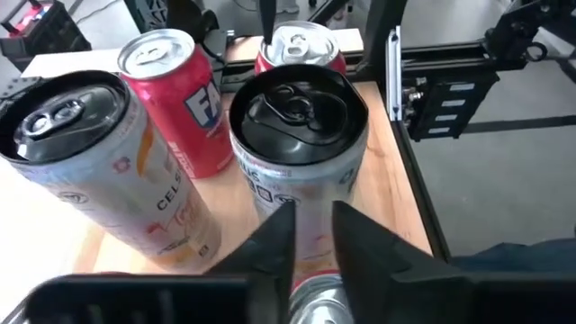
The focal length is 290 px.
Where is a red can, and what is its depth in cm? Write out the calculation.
Location: (304, 43)
Edge pixels: (260, 47), (338, 47)
Apparent span = 338 - 260 = 78 px
Real span: about 5.2 cm
Distance from the camera = focal length * real span / apparent span = 290 * 5.2 / 78 = 19.3 cm
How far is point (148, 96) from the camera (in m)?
0.196
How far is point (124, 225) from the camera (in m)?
0.151
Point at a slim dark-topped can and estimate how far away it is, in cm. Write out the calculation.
Location: (299, 111)
Edge pixels: (251, 189), (365, 144)
Apparent span = sqrt((365 - 251)^2 + (189 - 144)^2) = 123 px
Real span: about 4.9 cm
Distance from the camera = focal length * real span / apparent span = 290 * 4.9 / 123 = 11.6 cm
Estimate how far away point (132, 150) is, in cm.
12.7
